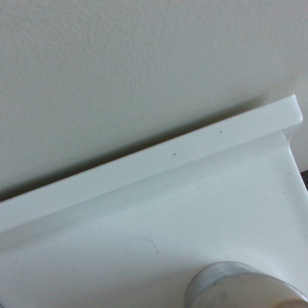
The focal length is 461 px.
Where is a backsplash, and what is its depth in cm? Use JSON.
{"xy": [141, 172], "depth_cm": 28.0}
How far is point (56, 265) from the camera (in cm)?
32.8
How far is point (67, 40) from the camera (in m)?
0.155
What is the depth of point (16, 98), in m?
0.181
